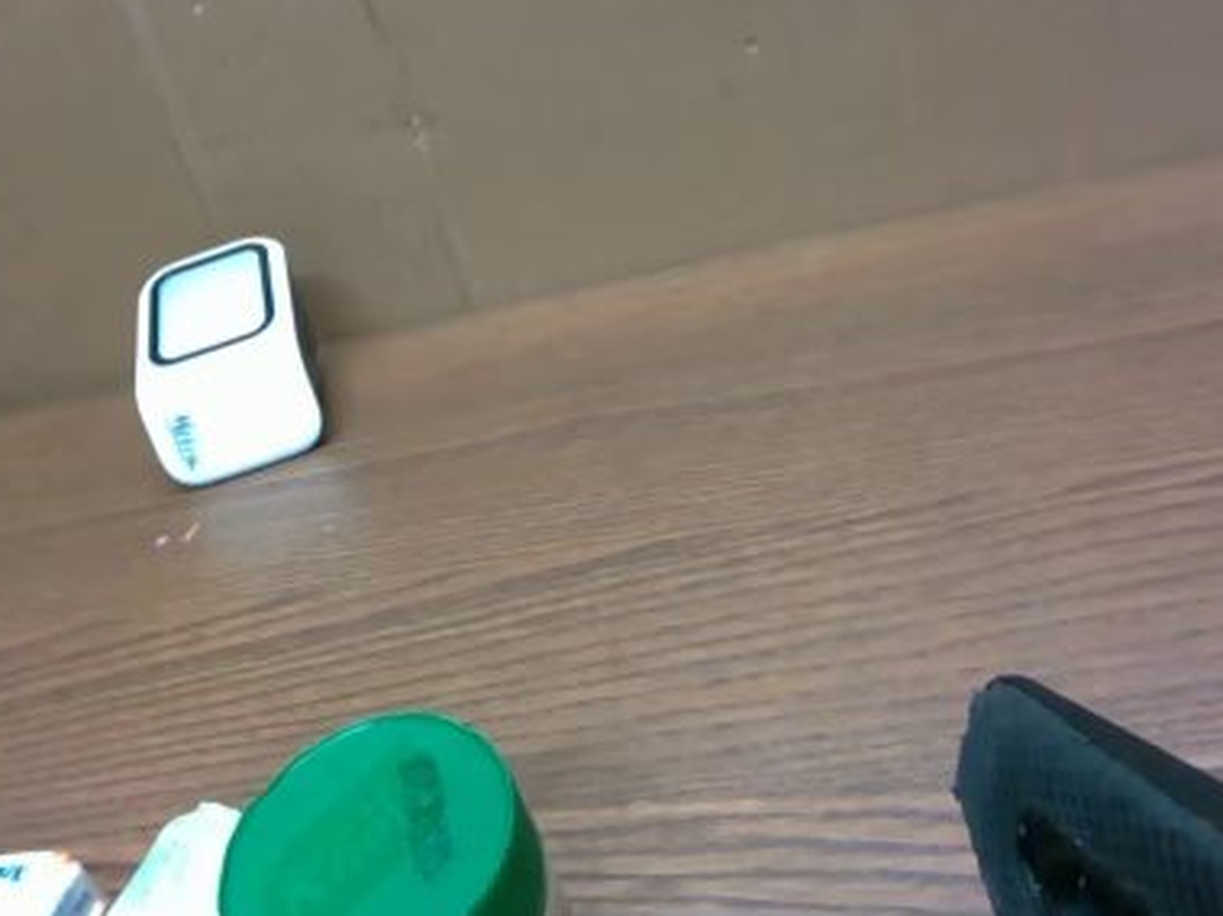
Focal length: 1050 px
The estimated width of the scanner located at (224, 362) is 0.094 m.
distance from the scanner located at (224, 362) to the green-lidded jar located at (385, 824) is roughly 0.349 m
